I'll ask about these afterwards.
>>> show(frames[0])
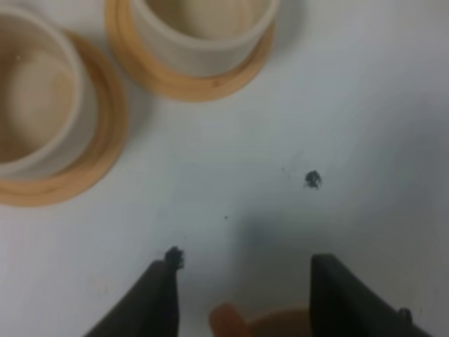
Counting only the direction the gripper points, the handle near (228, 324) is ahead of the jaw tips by 4.4 centimeters.
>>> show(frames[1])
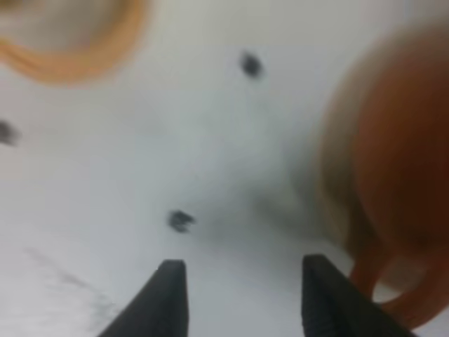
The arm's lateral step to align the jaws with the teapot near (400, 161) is 6.8 centimeters to the right.
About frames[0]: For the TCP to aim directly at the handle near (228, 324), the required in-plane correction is 0.0 centimeters to the left and 5.8 centimeters down.
